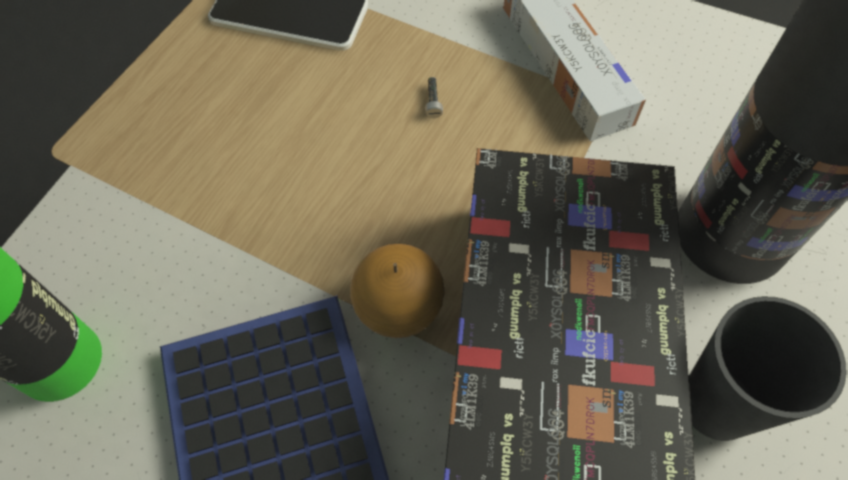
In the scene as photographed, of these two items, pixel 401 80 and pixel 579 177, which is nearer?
pixel 579 177

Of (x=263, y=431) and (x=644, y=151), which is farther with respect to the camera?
(x=644, y=151)

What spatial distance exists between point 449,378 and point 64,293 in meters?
0.298

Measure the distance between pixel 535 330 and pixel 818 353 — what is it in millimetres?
168

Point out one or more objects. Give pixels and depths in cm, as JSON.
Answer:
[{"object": "bolt", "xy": [433, 103], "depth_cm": 60.5}]

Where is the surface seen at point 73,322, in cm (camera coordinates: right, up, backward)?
(-23.4, -5.5, -47.5)

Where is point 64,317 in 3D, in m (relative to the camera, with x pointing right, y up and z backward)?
(-0.234, -0.050, -0.462)

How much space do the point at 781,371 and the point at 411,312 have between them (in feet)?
0.793

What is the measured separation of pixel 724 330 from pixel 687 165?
19.3cm

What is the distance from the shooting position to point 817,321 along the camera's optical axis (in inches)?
16.37

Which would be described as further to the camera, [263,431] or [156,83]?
[156,83]

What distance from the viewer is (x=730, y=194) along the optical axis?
0.471 meters

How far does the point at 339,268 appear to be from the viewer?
54.6 cm

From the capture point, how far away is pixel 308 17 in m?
0.664

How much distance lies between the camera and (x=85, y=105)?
144.1 cm

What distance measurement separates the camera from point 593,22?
2.200ft

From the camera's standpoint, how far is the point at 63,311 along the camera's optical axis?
0.464 m

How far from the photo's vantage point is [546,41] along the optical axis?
0.615 meters
